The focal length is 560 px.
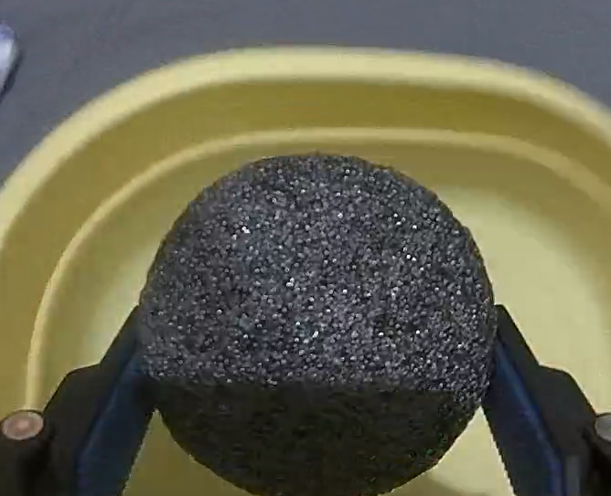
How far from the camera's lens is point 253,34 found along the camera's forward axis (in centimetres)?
21.1

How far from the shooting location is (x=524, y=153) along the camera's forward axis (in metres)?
0.186

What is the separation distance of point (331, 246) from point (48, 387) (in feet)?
0.329

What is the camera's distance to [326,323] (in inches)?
3.95

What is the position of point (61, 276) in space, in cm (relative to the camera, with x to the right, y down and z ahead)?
(-7.1, 1.0, 15.5)

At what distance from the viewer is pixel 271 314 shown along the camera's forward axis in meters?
0.101

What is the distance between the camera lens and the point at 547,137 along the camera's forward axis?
18.4cm

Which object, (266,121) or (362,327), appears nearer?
(362,327)

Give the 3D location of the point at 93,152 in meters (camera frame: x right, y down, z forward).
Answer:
(-0.063, -0.027, 0.156)

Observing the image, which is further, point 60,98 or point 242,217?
point 60,98

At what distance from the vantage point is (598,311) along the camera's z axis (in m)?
0.189

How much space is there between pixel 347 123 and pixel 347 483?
115mm

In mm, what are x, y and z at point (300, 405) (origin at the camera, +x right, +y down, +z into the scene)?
(-1, 28, 97)

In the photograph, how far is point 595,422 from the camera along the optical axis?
7.9 cm

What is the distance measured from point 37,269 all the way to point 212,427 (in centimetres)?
8.4

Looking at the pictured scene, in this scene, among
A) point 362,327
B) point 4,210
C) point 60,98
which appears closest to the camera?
point 362,327

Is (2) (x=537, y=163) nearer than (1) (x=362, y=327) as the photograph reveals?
No

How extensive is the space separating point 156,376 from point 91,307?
7.4 centimetres

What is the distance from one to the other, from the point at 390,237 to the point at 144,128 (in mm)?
91

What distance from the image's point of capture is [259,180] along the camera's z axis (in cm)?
11.1

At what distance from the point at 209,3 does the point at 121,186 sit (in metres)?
0.097

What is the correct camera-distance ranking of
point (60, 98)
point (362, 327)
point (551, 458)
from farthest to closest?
1. point (60, 98)
2. point (362, 327)
3. point (551, 458)

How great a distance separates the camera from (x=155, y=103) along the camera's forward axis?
160 millimetres
